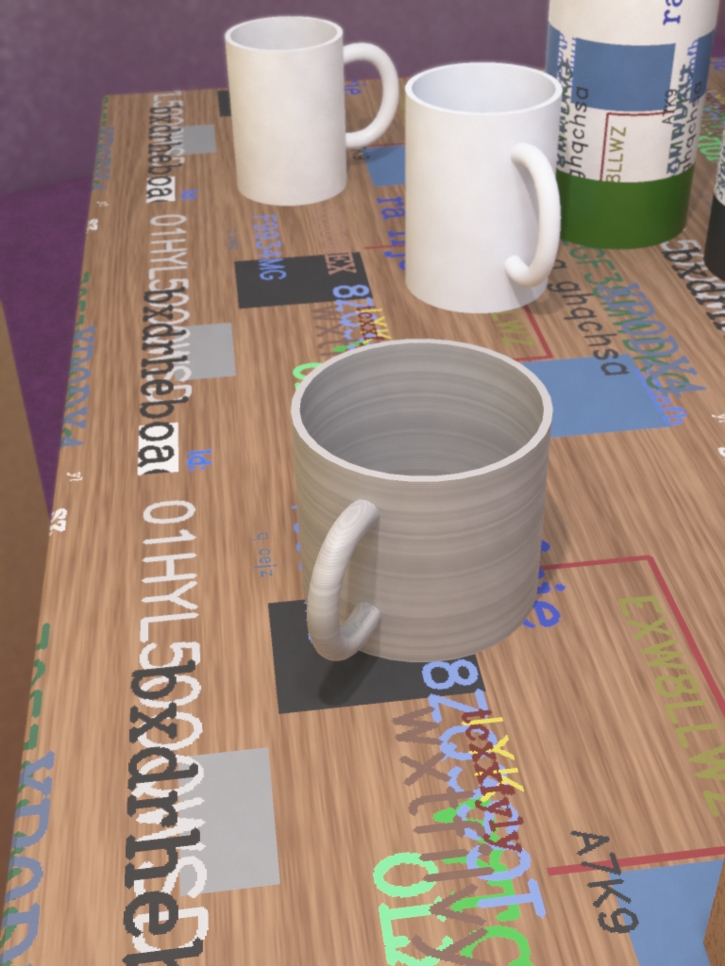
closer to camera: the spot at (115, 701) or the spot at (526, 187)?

spot at (115, 701)

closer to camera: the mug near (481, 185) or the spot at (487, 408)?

spot at (487, 408)

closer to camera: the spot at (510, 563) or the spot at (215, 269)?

spot at (510, 563)

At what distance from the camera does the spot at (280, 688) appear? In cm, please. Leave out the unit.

42.2

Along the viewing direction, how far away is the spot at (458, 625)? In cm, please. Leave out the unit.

42.2

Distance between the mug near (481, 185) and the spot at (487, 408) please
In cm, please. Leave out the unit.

17.6

